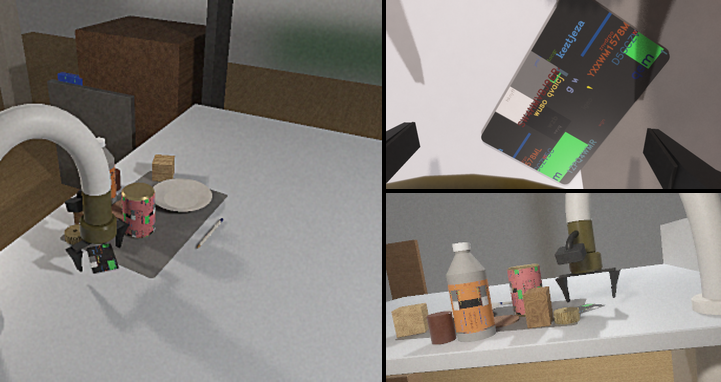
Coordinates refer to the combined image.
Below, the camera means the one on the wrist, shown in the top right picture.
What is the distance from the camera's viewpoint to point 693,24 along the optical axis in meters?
0.103

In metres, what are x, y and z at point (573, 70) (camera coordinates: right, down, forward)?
(0.009, -0.011, 0.111)

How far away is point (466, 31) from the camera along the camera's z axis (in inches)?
4.29

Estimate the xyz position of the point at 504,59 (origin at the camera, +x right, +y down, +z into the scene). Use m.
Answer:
(-0.023, -0.016, 0.113)

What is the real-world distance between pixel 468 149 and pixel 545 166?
0.042 metres

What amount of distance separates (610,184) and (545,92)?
6.4cm

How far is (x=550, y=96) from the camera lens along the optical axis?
4.58 inches

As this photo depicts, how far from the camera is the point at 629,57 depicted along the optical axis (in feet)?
0.355

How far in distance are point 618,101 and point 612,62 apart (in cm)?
1.9

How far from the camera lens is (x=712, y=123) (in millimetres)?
118

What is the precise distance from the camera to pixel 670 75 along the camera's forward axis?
0.111 metres

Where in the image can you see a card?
(573, 89)

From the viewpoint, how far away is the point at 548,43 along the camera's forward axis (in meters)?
0.108

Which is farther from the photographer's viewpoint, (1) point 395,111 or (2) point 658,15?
(1) point 395,111

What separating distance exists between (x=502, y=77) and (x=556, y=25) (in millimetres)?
35

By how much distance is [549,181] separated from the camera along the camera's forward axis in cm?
13.5
